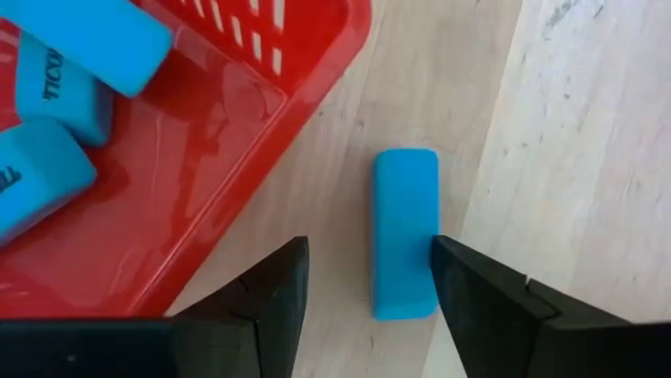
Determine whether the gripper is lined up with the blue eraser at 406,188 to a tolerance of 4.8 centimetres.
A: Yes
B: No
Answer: A: Yes
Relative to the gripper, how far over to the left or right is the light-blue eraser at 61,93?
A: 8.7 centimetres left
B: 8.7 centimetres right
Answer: A: 8.7 centimetres left
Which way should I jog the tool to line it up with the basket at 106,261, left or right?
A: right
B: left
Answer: B: left
